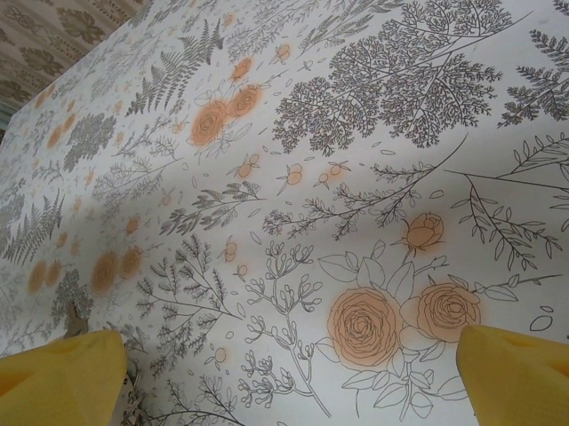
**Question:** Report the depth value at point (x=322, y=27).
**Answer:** ~26.6 cm

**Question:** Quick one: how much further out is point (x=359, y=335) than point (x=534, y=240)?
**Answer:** ~2.8 cm

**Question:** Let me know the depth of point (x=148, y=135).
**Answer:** ~36.6 cm

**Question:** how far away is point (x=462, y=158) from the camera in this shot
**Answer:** ~17.4 cm

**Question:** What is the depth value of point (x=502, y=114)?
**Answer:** ~17.0 cm

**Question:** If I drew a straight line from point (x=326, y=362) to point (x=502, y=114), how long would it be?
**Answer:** ~15.3 cm

